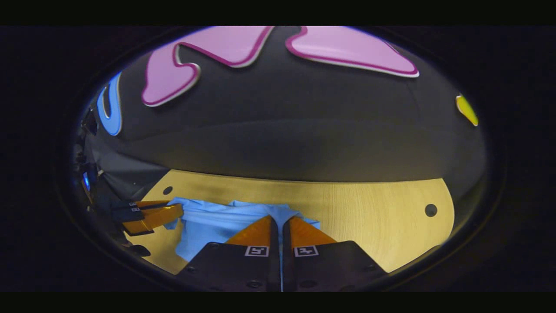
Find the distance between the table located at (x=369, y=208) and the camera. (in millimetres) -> It's 258 millimetres away.
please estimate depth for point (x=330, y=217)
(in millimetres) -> It's roughly 272 millimetres from the lens.
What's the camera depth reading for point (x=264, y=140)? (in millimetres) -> 222 millimetres.
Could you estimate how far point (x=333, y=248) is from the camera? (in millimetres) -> Roughly 64 millimetres.
